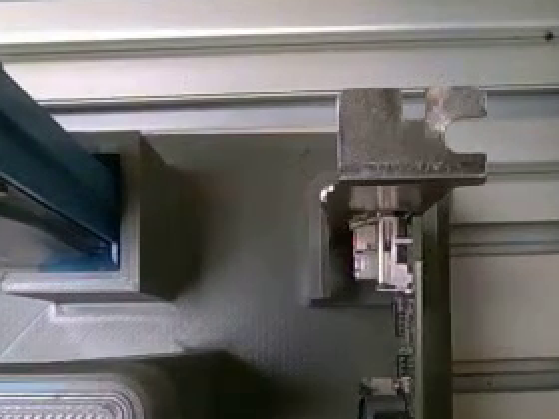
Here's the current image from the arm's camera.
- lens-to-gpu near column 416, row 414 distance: 13.7cm
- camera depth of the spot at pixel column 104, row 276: 18.6cm
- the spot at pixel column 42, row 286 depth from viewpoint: 18.8cm
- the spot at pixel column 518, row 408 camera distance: 21.9cm
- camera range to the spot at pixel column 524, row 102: 23.4cm
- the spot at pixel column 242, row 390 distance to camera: 21.6cm
